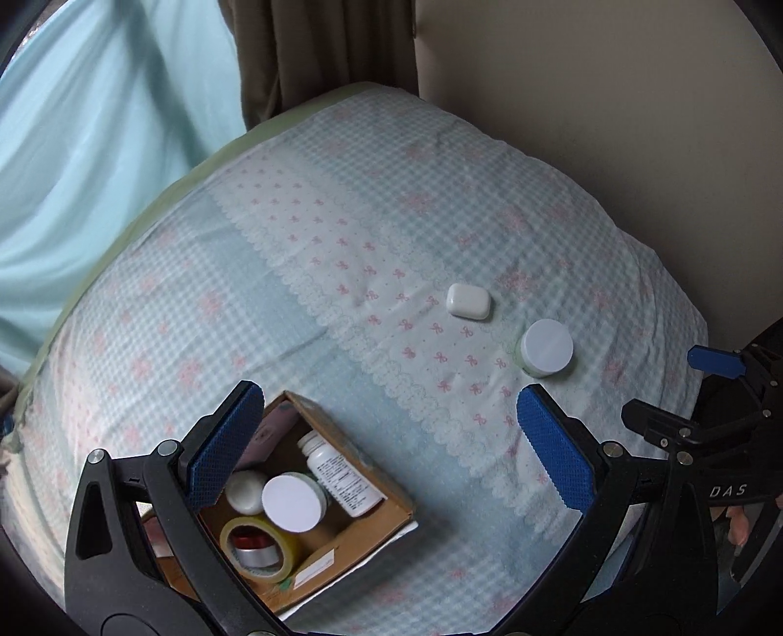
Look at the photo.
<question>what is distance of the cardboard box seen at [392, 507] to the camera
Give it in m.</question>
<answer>0.246 metres.</answer>
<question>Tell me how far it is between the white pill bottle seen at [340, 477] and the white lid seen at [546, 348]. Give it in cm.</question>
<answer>27.9 centimetres.</answer>
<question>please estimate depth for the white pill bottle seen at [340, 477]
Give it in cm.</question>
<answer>27.1 centimetres.</answer>
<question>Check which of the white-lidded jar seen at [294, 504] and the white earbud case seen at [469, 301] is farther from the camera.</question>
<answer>The white earbud case.</answer>
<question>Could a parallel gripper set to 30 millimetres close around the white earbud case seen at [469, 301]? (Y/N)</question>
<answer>N.</answer>
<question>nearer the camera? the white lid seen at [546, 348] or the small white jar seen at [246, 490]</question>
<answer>The small white jar.</answer>
